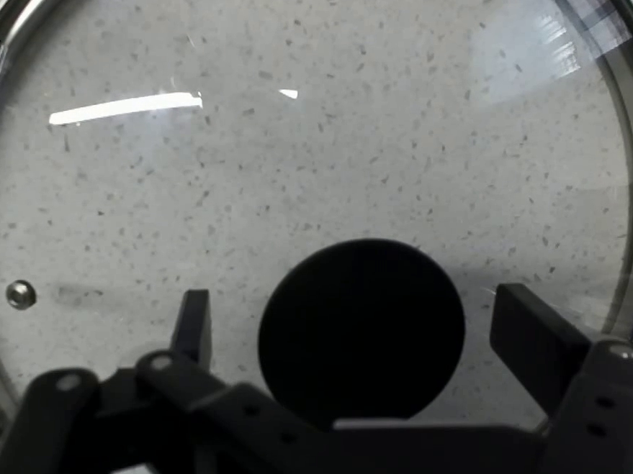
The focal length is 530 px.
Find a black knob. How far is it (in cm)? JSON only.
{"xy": [364, 330], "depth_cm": 14.2}
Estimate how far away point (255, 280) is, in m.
0.207
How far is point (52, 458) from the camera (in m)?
0.085
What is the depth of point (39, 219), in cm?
19.3
